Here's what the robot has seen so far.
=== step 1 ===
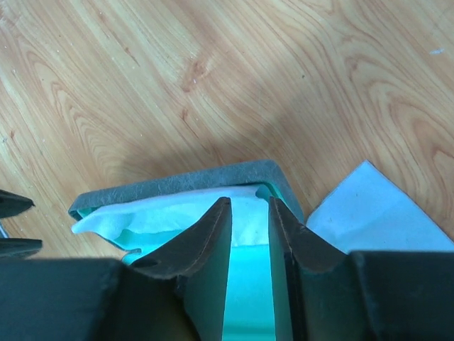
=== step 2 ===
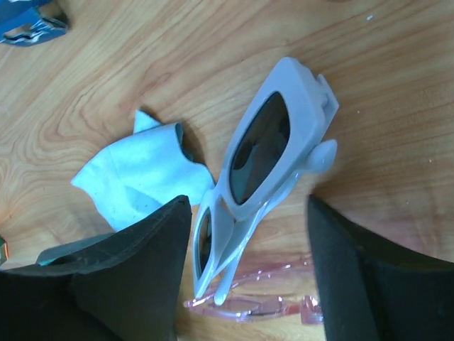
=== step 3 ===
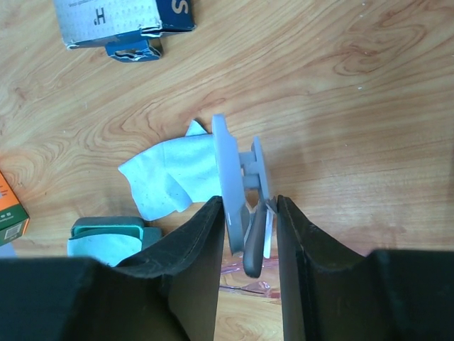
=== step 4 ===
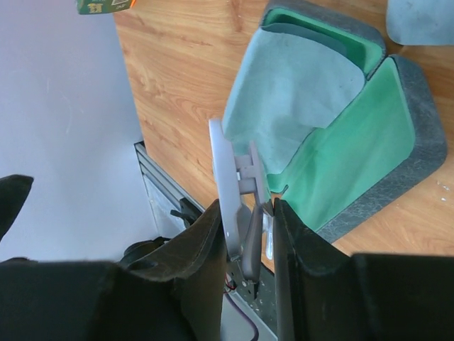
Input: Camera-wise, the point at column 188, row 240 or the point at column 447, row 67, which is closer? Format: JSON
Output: {"result": "point at column 188, row 240"}
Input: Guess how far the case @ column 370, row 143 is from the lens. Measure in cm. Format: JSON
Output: {"result_cm": 14.7}
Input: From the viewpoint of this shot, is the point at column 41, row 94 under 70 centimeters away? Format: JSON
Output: {"result": true}
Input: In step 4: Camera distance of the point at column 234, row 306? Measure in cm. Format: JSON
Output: {"result_cm": 50.4}
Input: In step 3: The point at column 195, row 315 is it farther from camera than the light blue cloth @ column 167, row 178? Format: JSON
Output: {"result": false}
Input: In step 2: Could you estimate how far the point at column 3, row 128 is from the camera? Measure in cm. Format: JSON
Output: {"result_cm": 27.3}
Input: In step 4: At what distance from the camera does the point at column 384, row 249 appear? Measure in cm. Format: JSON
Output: {"result_cm": 21.2}
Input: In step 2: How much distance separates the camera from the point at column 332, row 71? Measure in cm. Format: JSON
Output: {"result_cm": 11.1}
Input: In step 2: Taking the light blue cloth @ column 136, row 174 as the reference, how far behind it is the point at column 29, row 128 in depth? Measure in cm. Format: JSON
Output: {"result_cm": 6.7}
